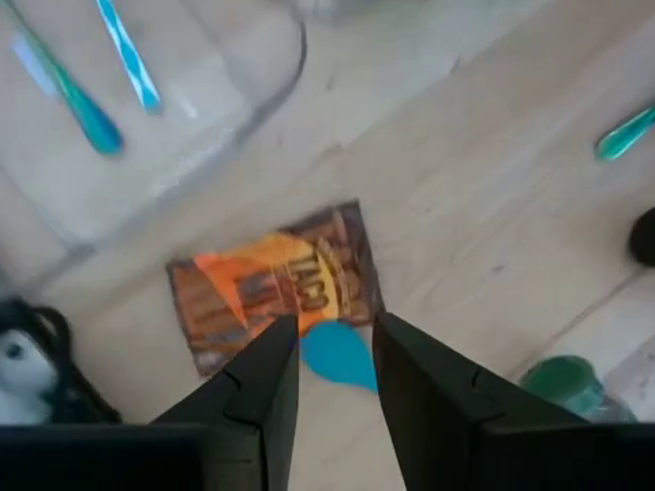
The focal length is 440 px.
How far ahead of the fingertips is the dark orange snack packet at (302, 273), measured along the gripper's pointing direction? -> About 5.5 inches
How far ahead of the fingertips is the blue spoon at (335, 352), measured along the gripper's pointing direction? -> About 5.4 inches
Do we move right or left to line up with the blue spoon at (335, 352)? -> Right
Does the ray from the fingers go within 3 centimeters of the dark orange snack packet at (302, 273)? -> No
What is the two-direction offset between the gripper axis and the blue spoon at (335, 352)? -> Right by 0.6 inches, down by 3.8 inches
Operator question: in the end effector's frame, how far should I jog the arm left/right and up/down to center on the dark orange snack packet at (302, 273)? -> Left by 0.2 inches, down by 1.8 inches
